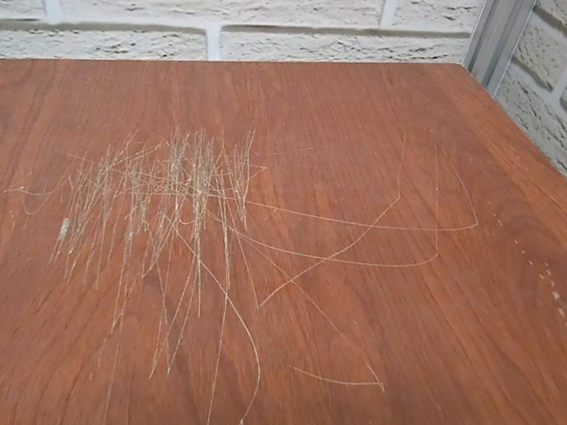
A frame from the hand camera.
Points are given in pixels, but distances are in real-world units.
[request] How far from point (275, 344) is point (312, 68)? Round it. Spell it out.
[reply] twelve inches
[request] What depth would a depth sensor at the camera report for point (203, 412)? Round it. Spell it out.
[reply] seven inches
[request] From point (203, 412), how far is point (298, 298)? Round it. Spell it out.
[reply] three inches
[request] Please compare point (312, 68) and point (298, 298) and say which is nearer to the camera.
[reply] point (298, 298)
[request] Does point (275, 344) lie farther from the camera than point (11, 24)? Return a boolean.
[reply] false
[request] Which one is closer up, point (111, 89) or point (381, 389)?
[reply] point (381, 389)
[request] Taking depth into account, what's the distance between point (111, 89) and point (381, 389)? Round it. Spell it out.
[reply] twelve inches
